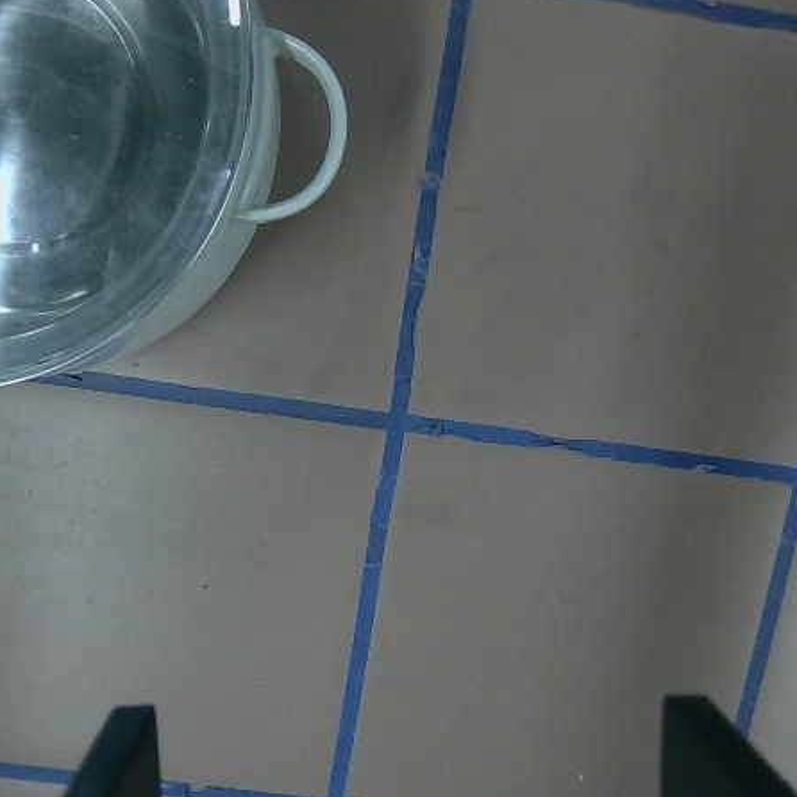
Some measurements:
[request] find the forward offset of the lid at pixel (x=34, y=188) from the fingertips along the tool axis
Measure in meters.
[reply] 0.226 m from the fingertips.
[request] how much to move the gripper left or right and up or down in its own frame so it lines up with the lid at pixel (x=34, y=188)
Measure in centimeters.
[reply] Move the gripper 15.2 cm to the left and 14.2 cm up.
